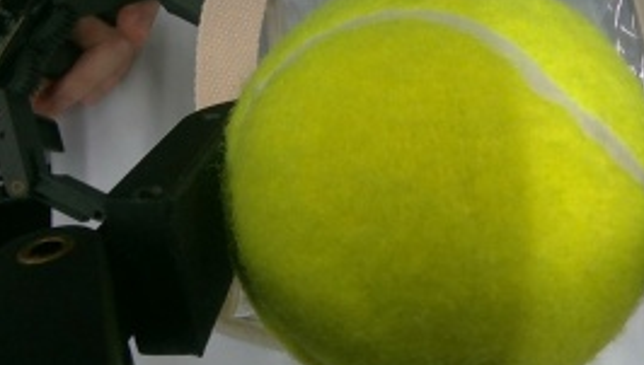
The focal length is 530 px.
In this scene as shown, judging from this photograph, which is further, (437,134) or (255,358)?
(255,358)

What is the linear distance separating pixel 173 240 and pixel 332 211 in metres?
0.022

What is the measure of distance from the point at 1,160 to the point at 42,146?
0.017 metres

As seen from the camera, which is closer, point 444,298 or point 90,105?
point 444,298

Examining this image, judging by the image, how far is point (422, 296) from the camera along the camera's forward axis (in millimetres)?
68

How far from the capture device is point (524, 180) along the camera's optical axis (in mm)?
66

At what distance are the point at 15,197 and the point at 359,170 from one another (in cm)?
22.0

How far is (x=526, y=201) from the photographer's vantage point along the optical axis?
6.6 cm

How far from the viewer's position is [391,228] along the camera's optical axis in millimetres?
68

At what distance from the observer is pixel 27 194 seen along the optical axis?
243mm

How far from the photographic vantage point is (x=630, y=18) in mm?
313

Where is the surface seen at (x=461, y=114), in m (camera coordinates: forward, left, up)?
(0.067, -0.018, 0.009)

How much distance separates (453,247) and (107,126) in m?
0.332

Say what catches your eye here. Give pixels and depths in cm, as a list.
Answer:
- yellow tennis ball (441, 187): 6.6 cm

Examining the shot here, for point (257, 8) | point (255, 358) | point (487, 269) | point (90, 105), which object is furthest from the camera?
point (90, 105)

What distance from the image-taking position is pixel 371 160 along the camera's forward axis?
0.224 feet

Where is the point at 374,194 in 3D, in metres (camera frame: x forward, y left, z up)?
(0.068, -0.007, -0.002)

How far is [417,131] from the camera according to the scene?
0.067 metres
